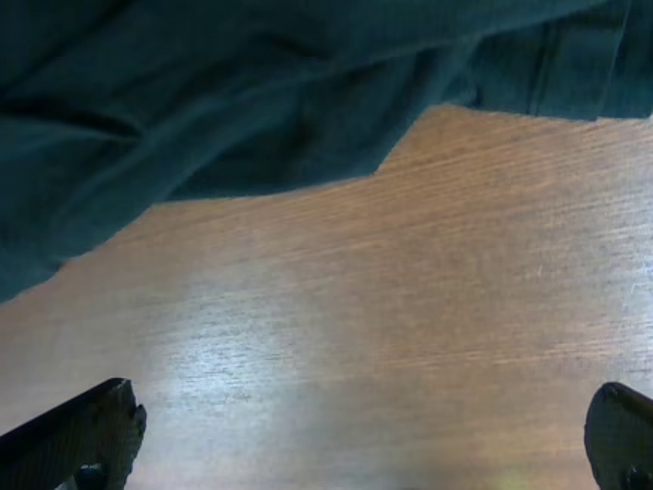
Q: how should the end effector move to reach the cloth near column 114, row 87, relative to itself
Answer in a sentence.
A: The fingertips will meet the cloth after a gripper-frame move of 116 millimetres left, 38 millimetres up and 157 millimetres forward.
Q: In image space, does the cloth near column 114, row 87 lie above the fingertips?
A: Yes.
